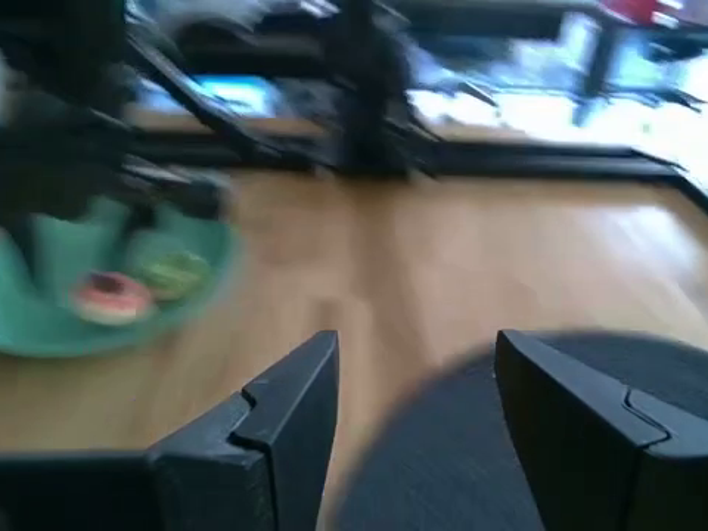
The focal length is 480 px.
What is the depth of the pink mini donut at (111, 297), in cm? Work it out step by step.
Actual size ≈ 3.5 cm
Opposite edges: (113, 273), (113, 325)
Size in pixels = 325 - 273 = 52 px
Distance from the camera = focal length × actual size / size in pixels = 480 × 3.5 / 52 = 32.3 cm
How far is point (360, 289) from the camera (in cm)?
38.8
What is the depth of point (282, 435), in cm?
6.4
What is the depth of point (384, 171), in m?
0.55
